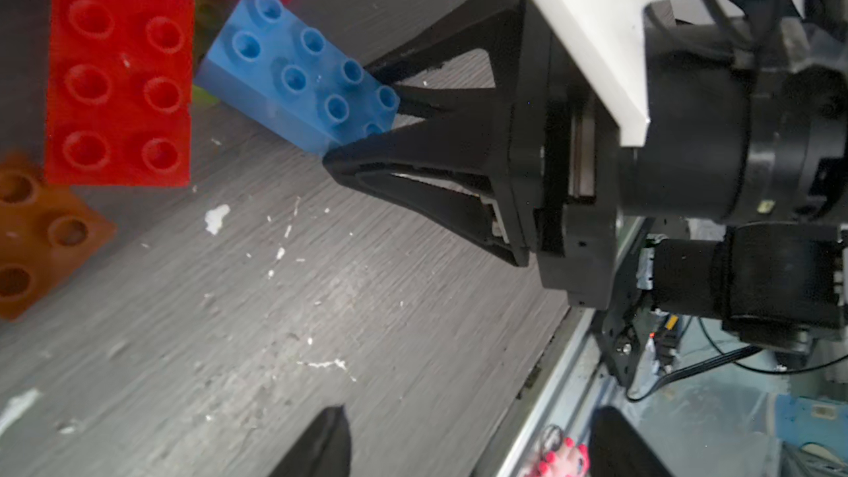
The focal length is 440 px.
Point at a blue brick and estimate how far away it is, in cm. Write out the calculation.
Location: (275, 71)
Edges: (273, 131), (328, 43)
Apparent span = √((328 - 273)² + (131 - 43)²) = 104 px
True span ≈ 3.4 cm
Depth = focal length × true span / apparent span = 440 × 3.4 / 104 = 14.4 cm
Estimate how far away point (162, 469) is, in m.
0.15
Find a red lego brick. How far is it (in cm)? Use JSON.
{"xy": [121, 35], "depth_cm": 11.5}
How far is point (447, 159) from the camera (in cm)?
12.2
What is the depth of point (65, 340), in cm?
13.8
